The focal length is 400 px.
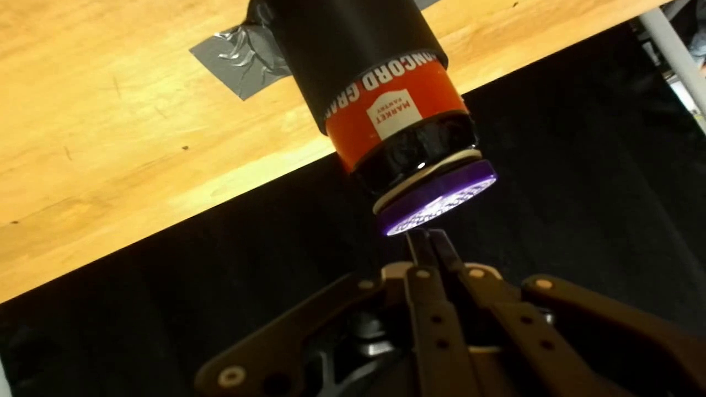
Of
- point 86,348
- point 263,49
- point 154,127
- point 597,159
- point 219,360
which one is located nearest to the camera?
point 219,360

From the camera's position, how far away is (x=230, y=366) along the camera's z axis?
0.088 meters

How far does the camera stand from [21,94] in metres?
0.202

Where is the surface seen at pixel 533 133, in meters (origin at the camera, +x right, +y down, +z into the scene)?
(0.364, -0.135, 0.822)

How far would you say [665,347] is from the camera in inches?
3.70

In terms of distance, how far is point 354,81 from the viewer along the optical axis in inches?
7.48

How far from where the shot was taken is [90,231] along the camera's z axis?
0.373 meters

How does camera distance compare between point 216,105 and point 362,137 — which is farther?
point 216,105

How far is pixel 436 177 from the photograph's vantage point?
0.182 m

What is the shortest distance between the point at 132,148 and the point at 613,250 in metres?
0.817

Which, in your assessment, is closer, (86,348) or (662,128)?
(86,348)

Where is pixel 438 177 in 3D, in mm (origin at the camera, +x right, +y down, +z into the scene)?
(38, -10, 182)

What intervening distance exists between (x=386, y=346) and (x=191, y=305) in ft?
2.300

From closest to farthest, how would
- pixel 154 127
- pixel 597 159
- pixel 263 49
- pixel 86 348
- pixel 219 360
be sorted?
pixel 219 360 → pixel 263 49 → pixel 154 127 → pixel 86 348 → pixel 597 159

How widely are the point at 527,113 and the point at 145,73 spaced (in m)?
0.783

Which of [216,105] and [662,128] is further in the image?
[662,128]

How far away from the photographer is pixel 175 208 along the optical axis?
0.412 m

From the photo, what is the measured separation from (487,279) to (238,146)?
27.9cm

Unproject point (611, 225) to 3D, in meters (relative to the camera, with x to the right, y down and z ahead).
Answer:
(0.494, 0.049, 0.776)

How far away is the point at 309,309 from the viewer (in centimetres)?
10.8

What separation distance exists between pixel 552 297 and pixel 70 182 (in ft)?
1.033

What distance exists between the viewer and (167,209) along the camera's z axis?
40.6 cm

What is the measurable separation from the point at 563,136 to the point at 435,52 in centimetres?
72.7
